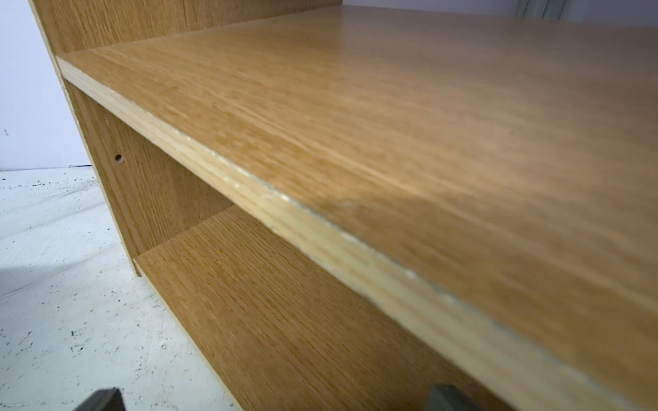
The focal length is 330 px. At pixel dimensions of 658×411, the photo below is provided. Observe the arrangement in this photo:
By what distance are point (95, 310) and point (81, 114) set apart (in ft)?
0.48

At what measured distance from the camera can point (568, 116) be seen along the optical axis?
0.336ft

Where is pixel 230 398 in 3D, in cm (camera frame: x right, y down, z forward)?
(-6.0, 10.9, 18.5)

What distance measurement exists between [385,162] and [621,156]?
0.05 meters

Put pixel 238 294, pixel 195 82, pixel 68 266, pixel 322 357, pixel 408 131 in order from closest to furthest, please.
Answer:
1. pixel 408 131
2. pixel 195 82
3. pixel 322 357
4. pixel 238 294
5. pixel 68 266

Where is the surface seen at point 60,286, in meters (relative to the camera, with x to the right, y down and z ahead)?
(-0.240, 0.068, 0.250)

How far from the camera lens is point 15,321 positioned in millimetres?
218

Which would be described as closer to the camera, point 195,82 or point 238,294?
point 195,82

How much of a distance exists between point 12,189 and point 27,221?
0.308 ft

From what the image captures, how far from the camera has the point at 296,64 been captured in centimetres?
15.6

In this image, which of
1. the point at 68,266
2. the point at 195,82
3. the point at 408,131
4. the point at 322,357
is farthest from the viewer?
the point at 68,266

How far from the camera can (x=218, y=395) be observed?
197 mm

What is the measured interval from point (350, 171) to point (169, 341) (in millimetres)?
215

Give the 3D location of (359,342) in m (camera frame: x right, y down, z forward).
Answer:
(0.018, 0.084, 0.217)

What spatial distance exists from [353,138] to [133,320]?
23.8 centimetres

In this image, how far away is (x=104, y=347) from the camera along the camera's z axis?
8.33 inches

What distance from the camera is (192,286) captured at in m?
0.24

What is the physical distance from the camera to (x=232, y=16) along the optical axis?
0.25m

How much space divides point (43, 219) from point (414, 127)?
1.364 ft

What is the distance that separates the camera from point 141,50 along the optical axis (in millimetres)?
182

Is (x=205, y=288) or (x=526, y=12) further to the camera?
(x=526, y=12)

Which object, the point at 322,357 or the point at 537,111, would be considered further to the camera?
the point at 322,357

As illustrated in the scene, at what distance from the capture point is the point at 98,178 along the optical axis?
221 mm
